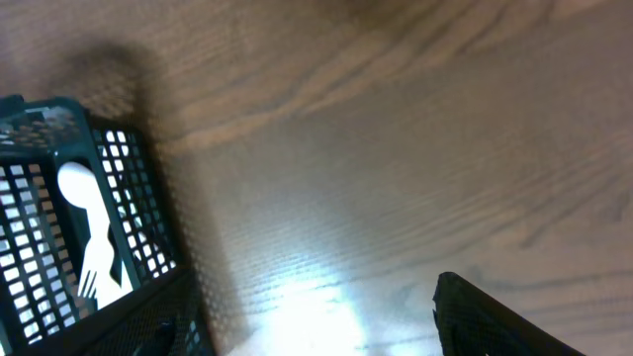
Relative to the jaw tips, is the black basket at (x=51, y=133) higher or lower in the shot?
higher

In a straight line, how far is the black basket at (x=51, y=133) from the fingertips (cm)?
29.7

